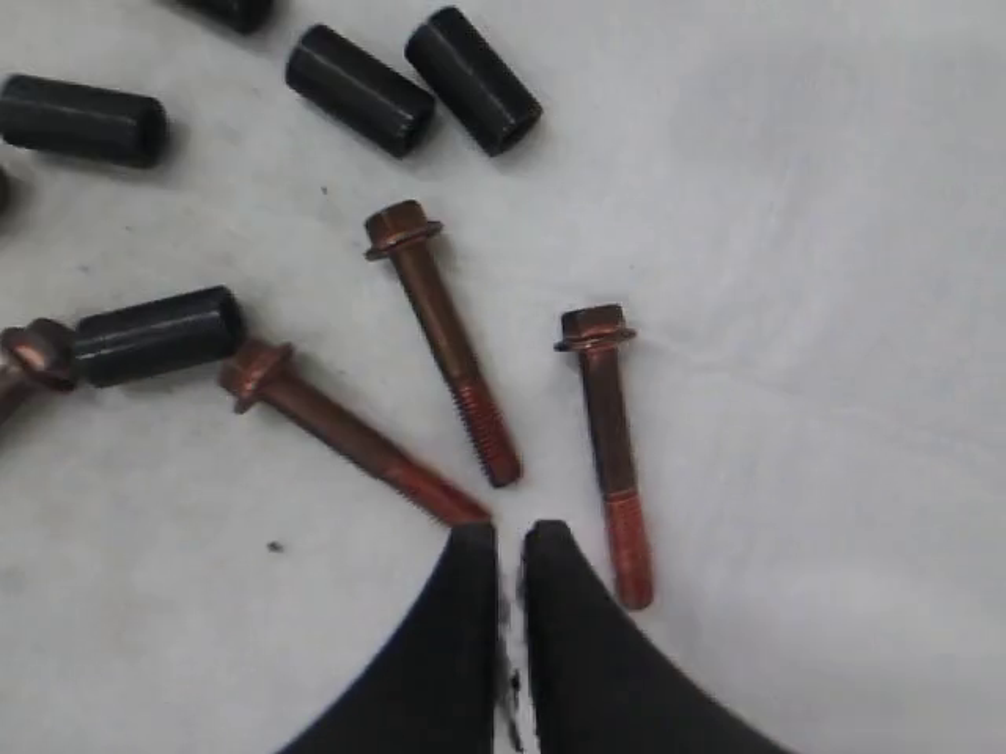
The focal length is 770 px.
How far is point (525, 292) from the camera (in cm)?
19.6
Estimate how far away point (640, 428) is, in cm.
19.5
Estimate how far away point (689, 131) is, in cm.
19.8
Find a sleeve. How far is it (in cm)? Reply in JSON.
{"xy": [157, 332], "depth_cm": 17.9}
